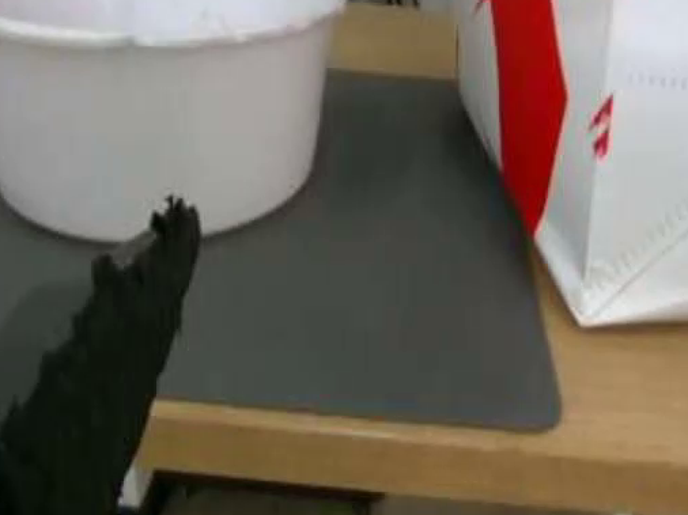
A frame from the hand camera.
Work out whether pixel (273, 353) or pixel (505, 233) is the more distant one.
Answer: Pixel (505, 233) is the more distant one.
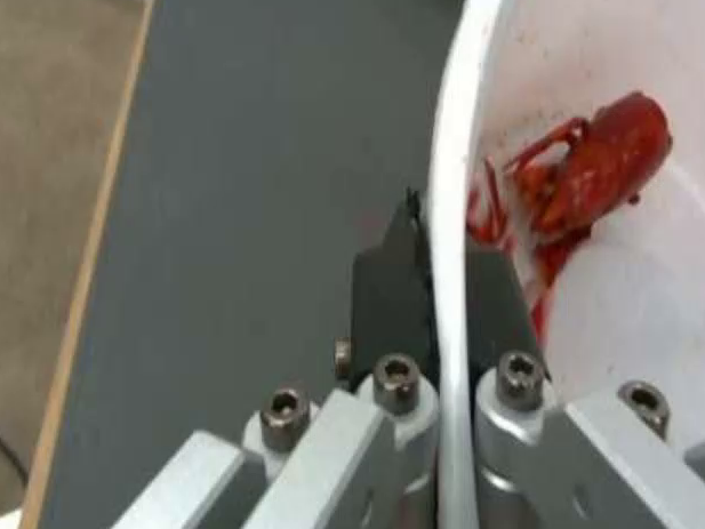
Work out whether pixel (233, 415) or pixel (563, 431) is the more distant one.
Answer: Pixel (233, 415) is the more distant one.
